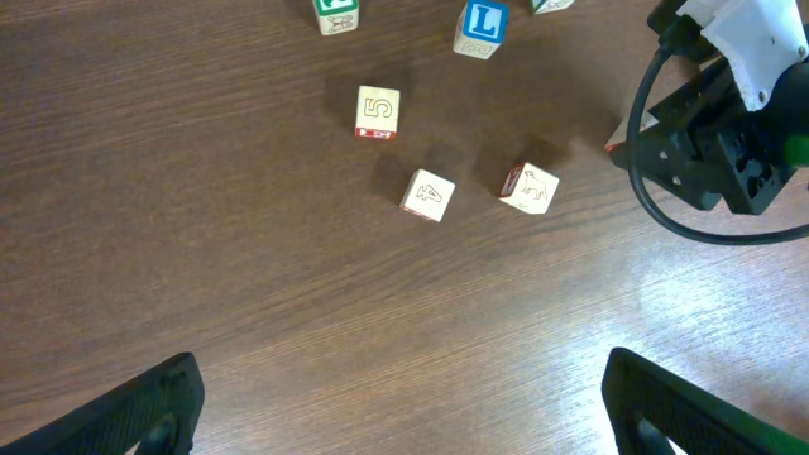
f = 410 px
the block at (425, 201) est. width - 0.032 m
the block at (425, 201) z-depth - 0.303 m
